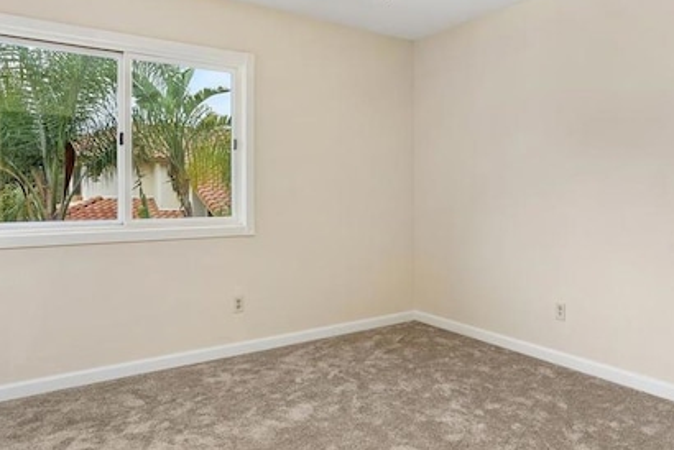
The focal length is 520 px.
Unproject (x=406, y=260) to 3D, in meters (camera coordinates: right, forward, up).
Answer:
(0.64, 4.64, -0.31)

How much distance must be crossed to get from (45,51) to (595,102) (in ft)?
10.9

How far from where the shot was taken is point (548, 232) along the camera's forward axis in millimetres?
3401

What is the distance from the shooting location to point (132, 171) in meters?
3.55

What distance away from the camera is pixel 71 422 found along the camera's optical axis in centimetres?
284

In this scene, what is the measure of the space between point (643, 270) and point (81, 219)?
3401 mm

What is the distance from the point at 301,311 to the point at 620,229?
238 centimetres

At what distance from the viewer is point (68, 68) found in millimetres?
3351

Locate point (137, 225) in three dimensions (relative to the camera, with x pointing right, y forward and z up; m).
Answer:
(-1.26, 3.56, 0.00)

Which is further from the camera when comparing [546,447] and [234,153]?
[234,153]

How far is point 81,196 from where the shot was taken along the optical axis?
3441 millimetres

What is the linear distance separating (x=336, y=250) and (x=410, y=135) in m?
1.24

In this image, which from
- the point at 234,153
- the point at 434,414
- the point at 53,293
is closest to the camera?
the point at 434,414

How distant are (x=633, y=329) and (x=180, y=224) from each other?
9.79ft

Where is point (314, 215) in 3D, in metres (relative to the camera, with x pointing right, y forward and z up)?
(-0.16, 4.16, 0.08)

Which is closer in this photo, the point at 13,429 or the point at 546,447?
the point at 546,447

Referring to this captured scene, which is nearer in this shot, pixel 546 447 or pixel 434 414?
pixel 546 447

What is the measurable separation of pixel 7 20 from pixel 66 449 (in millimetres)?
2276

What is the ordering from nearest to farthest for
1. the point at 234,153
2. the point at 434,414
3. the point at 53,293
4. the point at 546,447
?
the point at 546,447 < the point at 434,414 < the point at 53,293 < the point at 234,153

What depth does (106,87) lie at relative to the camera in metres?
3.46

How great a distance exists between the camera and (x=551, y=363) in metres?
3.37

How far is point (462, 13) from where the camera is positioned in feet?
12.4

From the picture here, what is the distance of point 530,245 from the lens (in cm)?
354
